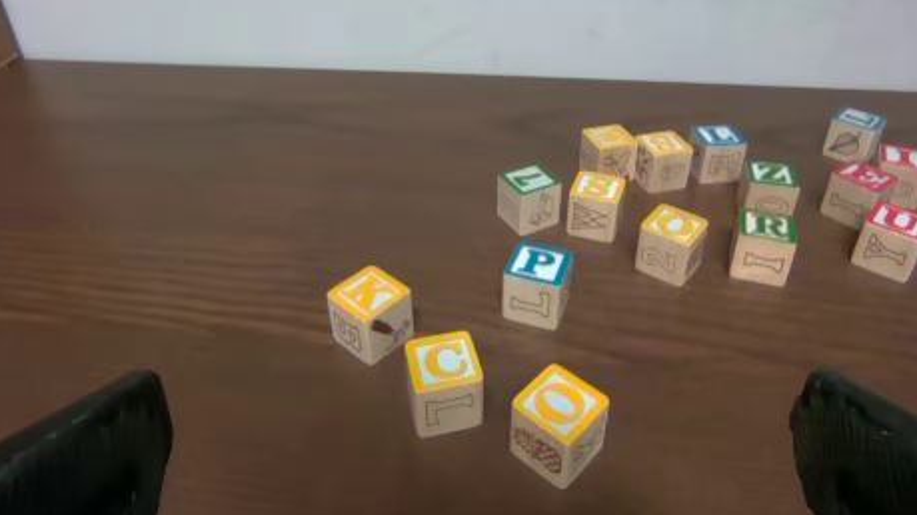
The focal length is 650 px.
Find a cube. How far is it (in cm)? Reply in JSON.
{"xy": [558, 406], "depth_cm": 25.9}
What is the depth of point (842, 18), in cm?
56.3
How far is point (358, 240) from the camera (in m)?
0.400
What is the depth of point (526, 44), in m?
0.606
